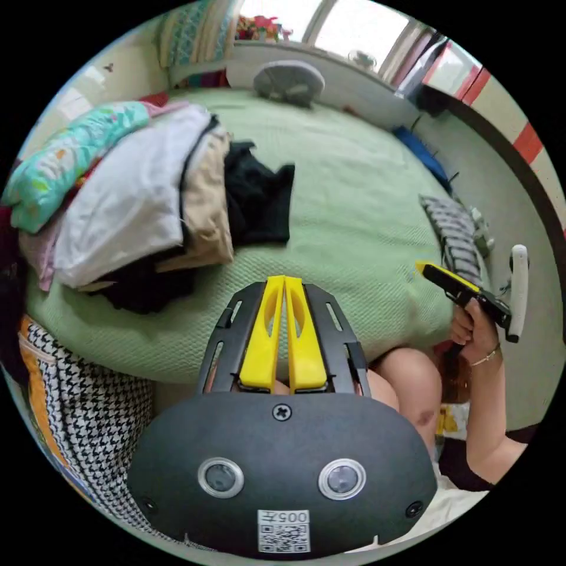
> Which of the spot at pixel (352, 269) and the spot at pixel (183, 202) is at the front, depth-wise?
the spot at pixel (183, 202)
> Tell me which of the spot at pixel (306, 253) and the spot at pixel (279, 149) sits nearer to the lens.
the spot at pixel (306, 253)
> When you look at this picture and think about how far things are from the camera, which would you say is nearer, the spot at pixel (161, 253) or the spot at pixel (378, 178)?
the spot at pixel (161, 253)
